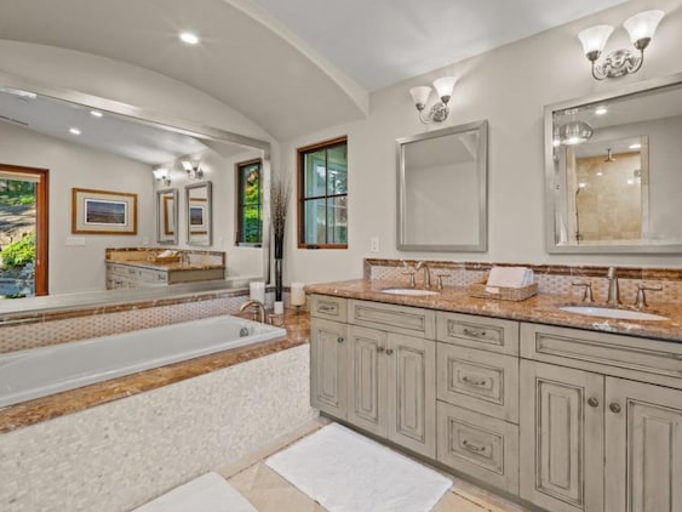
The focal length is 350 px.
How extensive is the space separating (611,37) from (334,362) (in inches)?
90.3

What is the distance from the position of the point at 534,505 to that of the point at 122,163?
3265mm

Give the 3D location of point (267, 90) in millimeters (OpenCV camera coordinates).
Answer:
(-585, -1318, 2816)

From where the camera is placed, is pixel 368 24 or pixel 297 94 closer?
pixel 368 24

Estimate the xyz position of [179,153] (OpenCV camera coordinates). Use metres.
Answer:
(-1.34, -0.86, 2.97)

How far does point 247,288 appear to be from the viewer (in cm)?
327

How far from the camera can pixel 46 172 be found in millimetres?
2361

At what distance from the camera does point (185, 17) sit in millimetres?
2120

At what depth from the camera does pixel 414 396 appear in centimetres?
184

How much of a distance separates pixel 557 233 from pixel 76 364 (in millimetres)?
2899

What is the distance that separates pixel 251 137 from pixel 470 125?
6.45ft

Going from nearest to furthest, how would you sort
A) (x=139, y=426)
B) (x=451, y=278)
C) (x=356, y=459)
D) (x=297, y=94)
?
(x=139, y=426), (x=356, y=459), (x=451, y=278), (x=297, y=94)

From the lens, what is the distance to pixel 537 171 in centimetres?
198

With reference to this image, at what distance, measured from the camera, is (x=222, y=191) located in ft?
10.8

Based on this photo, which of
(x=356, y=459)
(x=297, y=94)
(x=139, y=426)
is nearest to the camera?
(x=139, y=426)

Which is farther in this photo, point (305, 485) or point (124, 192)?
point (124, 192)

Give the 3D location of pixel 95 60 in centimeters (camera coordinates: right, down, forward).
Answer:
(-166, -132, 240)

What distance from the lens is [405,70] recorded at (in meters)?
2.46

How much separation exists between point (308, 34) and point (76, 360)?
8.22ft

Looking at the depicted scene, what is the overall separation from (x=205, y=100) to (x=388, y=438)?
9.52 ft

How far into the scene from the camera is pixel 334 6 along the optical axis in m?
2.03

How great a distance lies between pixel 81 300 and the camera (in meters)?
2.40
